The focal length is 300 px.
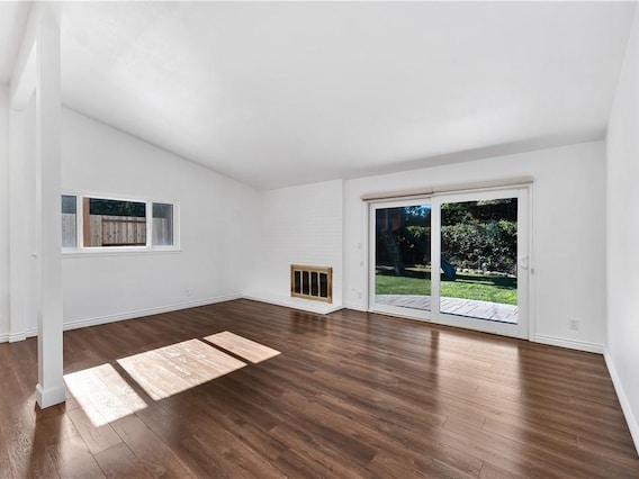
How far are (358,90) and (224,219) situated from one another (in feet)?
13.0

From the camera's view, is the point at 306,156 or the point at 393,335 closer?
the point at 393,335

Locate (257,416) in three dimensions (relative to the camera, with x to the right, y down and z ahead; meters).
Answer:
(-0.45, 1.25, 2.13)

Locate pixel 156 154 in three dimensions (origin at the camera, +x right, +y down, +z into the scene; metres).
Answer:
(-2.74, -1.43, 4.99)

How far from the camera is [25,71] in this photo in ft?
9.05

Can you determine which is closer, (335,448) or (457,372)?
(335,448)

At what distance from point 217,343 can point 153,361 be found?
727mm

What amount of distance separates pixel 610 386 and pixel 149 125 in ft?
19.3

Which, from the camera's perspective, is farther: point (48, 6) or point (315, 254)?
point (315, 254)

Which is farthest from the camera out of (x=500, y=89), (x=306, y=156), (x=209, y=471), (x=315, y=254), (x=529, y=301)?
(x=315, y=254)

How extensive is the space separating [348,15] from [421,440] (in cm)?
285

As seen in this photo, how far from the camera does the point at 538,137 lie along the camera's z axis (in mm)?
3507

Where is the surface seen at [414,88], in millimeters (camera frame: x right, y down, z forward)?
(861, -1386, 2835)

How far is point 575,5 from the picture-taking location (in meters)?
1.90

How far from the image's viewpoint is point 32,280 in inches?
145

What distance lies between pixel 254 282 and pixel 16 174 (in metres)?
4.23

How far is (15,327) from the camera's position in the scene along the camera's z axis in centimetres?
354

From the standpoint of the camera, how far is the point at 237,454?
174 cm

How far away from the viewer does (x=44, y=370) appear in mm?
2186

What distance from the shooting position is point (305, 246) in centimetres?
600

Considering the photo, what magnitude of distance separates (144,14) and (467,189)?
4040mm

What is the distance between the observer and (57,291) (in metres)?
2.26

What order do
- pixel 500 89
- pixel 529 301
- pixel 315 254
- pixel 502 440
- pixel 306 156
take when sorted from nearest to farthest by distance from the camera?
pixel 502 440, pixel 500 89, pixel 529 301, pixel 306 156, pixel 315 254
